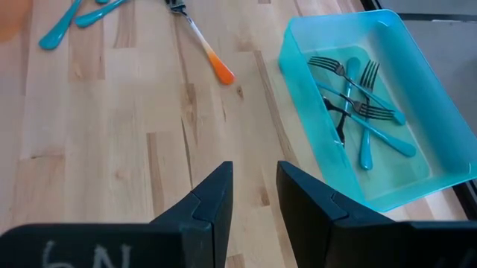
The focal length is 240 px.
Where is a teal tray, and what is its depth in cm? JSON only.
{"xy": [367, 36], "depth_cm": 39.5}
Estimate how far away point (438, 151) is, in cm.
33.9
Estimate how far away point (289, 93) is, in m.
0.349
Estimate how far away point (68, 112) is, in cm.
28.4
